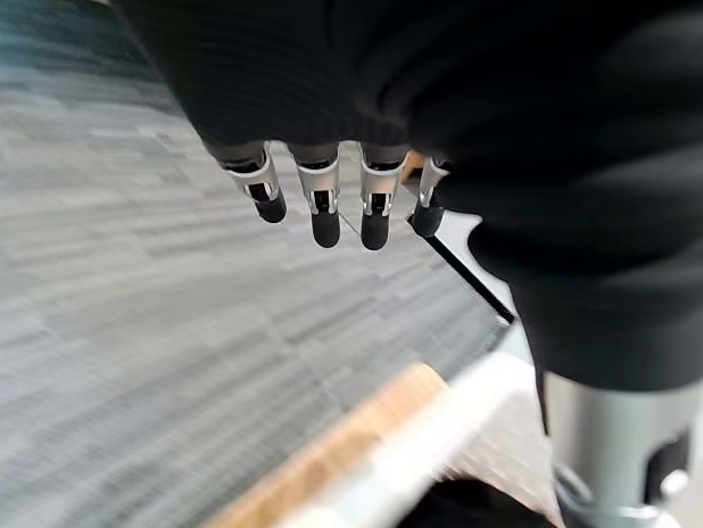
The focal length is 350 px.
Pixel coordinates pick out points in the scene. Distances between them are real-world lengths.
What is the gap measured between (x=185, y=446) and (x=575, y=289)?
2.466 feet

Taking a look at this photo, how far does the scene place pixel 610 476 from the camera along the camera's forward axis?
0.200 feet

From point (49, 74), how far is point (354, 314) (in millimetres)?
1101

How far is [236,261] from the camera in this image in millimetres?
952

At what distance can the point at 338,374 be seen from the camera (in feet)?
2.878

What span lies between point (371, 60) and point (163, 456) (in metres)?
0.749

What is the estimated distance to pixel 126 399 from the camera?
64.6 cm

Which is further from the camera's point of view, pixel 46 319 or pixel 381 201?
pixel 46 319

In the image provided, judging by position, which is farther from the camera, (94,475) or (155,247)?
(155,247)

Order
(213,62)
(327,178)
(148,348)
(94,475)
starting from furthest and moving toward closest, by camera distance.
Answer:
(148,348)
(94,475)
(327,178)
(213,62)

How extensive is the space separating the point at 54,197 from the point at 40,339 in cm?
36.7

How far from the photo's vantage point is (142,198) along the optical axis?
0.945m

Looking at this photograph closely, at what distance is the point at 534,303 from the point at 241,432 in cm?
75.4

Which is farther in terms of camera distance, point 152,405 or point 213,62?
point 152,405

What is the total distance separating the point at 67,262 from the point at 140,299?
161mm

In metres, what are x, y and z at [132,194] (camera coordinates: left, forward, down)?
(0.560, 0.938, -0.178)

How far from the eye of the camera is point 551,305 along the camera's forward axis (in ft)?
0.197

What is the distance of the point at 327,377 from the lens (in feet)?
2.819

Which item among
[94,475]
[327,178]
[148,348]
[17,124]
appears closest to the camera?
[327,178]

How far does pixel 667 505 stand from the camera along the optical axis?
57mm

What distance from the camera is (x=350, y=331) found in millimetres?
982

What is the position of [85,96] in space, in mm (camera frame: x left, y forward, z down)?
(758, 1060, -478)

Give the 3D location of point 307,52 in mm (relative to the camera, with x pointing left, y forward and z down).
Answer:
(7, 60, -34)
